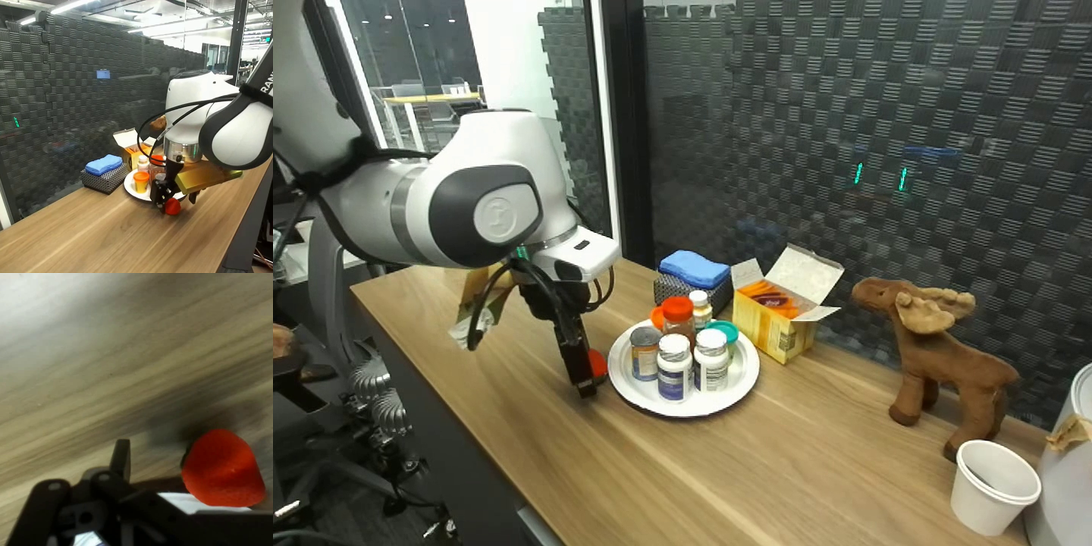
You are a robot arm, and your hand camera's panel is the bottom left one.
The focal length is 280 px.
Range to the plushy near <224, 470>? [inches] A rough figure will do.

6 inches

Does the plushy near <224, 470> fit in 0.87 inches of space side to side?

no

